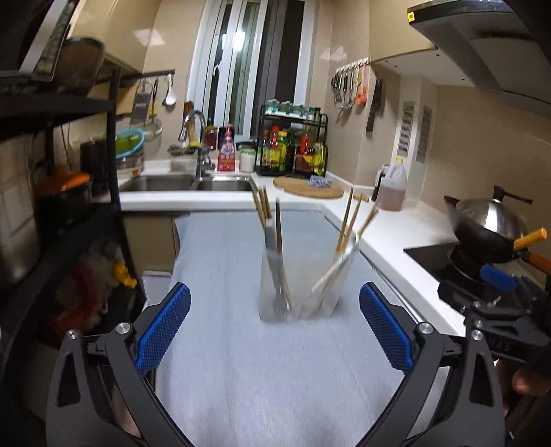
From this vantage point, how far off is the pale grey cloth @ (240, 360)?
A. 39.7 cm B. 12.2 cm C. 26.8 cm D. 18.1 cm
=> C.
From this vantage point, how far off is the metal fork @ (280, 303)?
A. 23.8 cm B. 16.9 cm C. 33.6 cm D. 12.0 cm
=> C.
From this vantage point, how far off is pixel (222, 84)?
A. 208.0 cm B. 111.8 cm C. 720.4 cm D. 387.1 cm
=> B.
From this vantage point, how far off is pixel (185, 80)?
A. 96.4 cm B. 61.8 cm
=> A.
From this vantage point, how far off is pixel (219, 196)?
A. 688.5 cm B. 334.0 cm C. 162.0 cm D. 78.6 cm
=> D.
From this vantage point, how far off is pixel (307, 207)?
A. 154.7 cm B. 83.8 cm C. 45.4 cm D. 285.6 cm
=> B.
